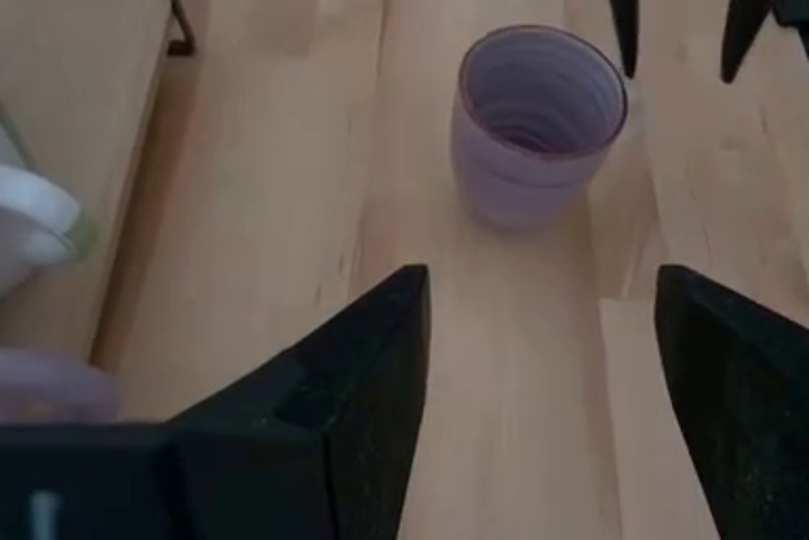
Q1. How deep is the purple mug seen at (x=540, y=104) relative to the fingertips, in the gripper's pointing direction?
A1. 0.292 metres

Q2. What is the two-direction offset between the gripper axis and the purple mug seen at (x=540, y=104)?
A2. Right 0.017 metres and down 0.037 metres

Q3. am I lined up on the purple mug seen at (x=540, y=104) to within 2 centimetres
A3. No

